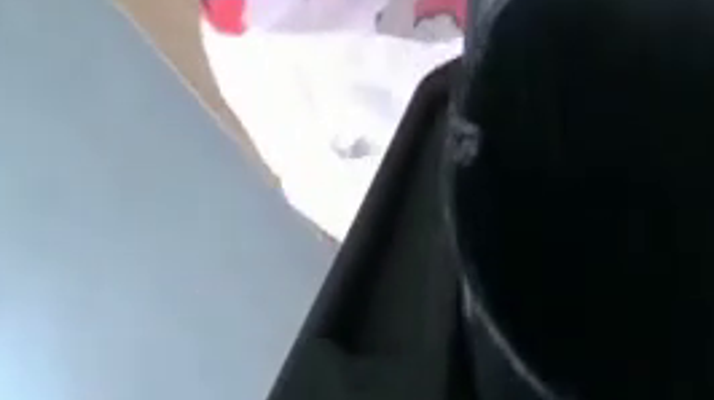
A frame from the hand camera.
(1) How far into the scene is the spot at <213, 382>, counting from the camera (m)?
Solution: approx. 1.36 m
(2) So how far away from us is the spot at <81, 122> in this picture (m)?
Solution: approx. 1.62 m
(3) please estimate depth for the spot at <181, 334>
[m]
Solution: approx. 1.41 m
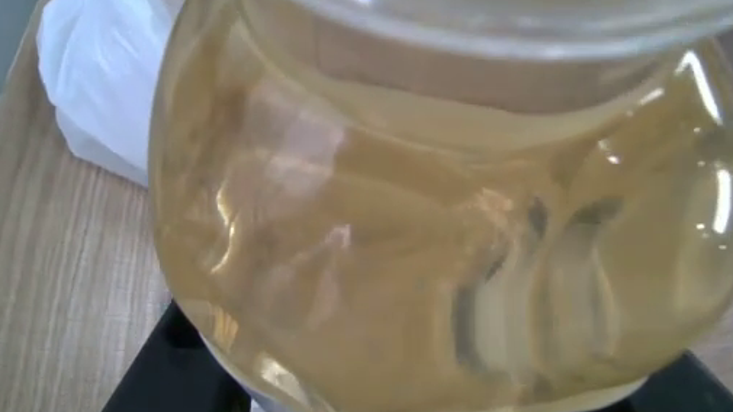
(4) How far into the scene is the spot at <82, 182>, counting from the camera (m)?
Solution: approx. 0.27 m
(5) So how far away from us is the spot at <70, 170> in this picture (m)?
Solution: approx. 0.27 m
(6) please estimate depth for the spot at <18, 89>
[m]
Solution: approx. 0.28 m
